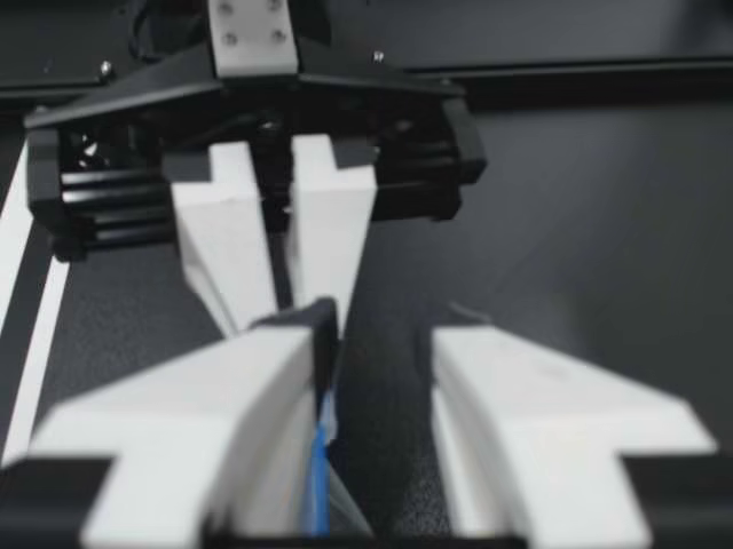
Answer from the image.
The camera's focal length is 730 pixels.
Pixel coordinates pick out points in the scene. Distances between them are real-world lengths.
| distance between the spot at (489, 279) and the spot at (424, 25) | 25 cm. |
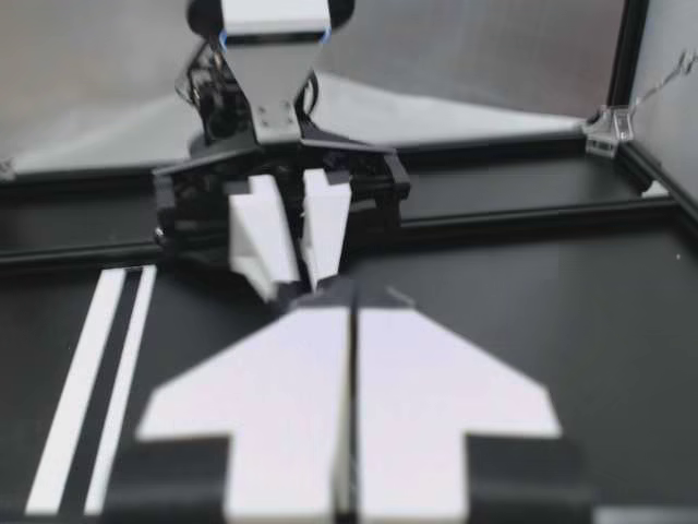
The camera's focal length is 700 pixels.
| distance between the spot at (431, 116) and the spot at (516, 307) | 39 cm. |
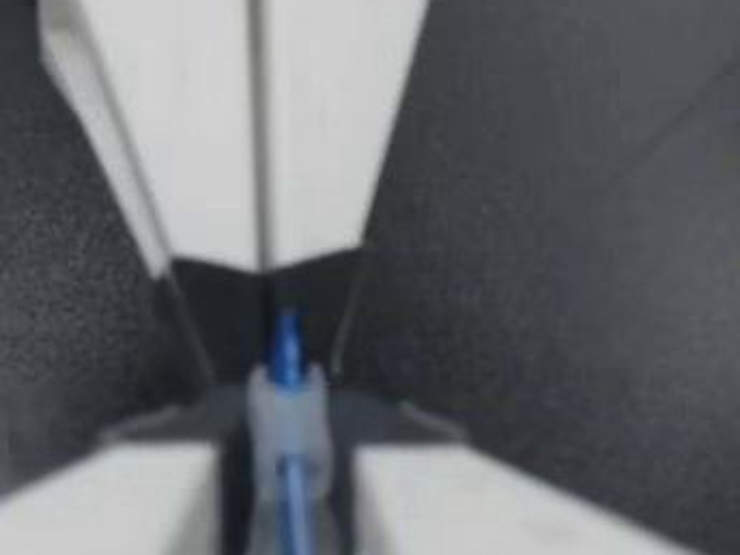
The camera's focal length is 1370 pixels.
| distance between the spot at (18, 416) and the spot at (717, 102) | 19 cm. |
